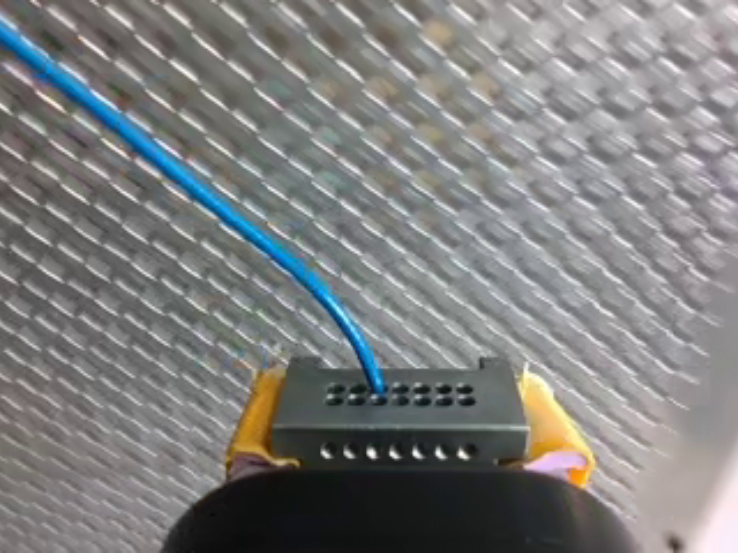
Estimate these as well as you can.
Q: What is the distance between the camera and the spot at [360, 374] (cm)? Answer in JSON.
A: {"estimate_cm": 12.5}
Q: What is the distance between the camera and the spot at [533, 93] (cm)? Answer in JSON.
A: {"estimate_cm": 26.9}
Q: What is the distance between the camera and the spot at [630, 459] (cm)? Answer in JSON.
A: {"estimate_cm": 39.9}
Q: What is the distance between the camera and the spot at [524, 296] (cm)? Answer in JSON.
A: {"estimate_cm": 32.6}
